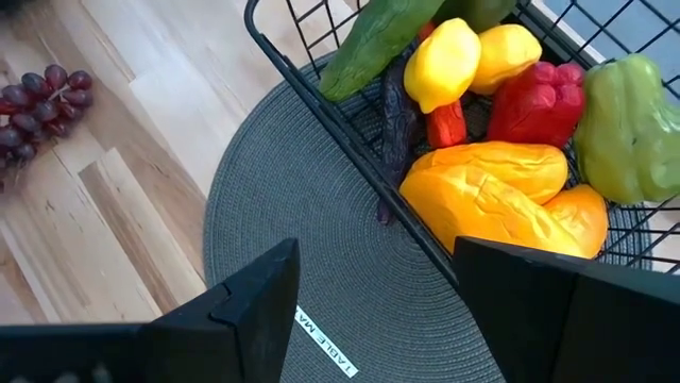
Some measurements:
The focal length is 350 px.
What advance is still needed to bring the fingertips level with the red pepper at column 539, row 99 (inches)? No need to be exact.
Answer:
6 inches
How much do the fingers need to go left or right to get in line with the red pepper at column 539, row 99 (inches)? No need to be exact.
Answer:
Right by 5 inches
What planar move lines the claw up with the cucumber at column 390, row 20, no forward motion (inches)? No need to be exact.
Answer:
Right by 1 inch and up by 3 inches
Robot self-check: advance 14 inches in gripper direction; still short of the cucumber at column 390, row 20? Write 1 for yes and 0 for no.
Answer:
0
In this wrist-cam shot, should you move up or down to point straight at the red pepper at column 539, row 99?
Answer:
Up
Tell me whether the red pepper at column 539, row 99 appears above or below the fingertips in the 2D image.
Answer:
Above
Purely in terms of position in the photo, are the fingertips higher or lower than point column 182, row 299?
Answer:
Higher
